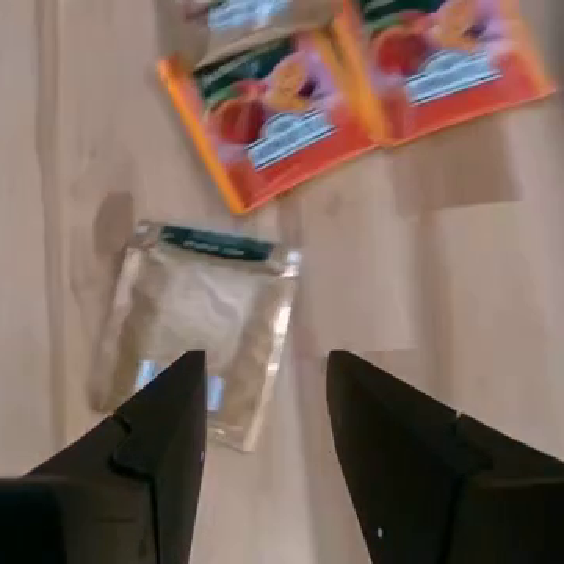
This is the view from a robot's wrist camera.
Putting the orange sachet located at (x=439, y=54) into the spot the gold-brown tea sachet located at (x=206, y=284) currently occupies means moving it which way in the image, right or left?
left
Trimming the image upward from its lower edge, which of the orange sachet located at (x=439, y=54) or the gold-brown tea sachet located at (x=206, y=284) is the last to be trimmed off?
the orange sachet
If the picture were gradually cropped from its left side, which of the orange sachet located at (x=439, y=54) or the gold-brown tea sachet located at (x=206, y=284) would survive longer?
the orange sachet
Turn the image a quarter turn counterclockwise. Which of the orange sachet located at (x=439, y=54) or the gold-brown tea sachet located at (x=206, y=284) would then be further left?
the orange sachet
